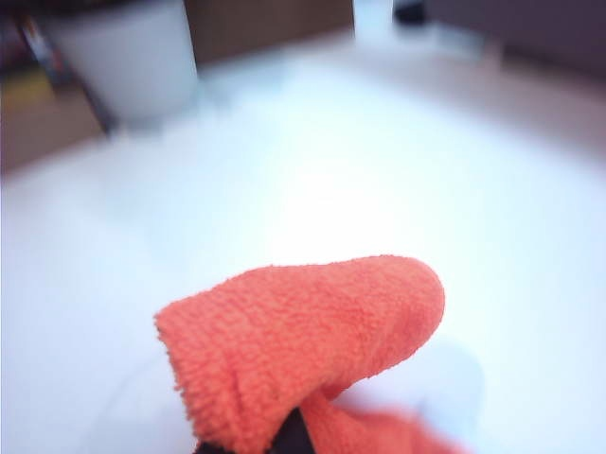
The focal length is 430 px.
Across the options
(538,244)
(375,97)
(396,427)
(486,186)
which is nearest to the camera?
(396,427)

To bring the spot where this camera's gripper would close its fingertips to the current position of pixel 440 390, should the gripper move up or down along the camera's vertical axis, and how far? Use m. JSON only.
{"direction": "down", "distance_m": 0.051}

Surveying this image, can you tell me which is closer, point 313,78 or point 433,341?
point 433,341

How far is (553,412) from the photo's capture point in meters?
0.214

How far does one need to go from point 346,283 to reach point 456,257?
196mm

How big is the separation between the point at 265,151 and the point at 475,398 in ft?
0.981

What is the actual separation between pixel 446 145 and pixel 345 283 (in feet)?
1.021

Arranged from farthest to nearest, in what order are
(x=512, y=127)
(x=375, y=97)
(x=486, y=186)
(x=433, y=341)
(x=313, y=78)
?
(x=313, y=78)
(x=375, y=97)
(x=512, y=127)
(x=486, y=186)
(x=433, y=341)

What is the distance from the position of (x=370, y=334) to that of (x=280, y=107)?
42.1cm

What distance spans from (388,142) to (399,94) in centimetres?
9.6

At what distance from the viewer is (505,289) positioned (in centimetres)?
27.2

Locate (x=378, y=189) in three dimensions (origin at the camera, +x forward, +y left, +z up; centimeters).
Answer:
(36.5, -5.9, 3.1)

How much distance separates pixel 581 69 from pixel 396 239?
294 mm

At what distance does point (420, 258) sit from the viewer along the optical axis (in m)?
0.302

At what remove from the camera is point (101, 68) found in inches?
18.07

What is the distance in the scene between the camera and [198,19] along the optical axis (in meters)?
0.573

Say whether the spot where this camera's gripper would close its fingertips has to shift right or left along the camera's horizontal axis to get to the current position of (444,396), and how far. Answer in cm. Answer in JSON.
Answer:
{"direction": "right", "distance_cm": 8.1}

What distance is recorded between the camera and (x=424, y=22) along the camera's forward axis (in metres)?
0.608

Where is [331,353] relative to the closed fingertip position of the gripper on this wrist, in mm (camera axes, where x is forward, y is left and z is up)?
(8, -15, 6)

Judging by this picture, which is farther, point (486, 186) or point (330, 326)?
point (486, 186)

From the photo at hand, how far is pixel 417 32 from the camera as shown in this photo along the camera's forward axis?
60.1cm

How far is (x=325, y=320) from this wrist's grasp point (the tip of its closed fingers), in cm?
2.2

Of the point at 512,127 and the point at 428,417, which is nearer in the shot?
the point at 428,417

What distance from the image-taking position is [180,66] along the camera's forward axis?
0.511 meters

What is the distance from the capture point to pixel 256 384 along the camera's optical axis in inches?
3.45

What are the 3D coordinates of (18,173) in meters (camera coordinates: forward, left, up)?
(0.482, 0.323, 0.058)

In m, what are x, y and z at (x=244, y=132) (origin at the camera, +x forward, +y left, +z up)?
(0.472, 0.070, 0.102)
